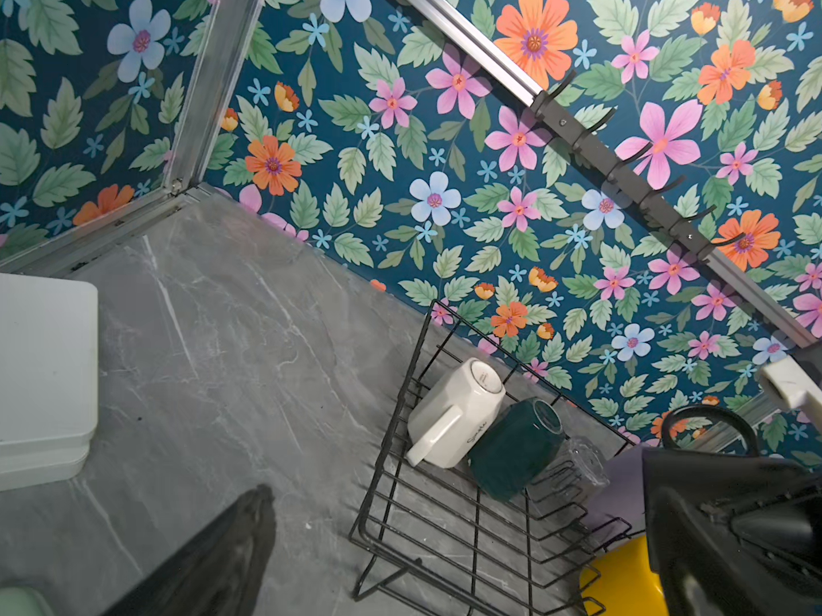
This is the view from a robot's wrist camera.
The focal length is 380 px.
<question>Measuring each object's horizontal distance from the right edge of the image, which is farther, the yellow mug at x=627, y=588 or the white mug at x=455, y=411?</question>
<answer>The white mug</answer>
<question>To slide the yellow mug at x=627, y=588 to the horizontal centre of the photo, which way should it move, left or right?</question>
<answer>Left</answer>
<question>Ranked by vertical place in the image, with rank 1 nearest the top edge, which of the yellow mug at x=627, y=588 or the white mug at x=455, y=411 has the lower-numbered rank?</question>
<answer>The white mug</answer>
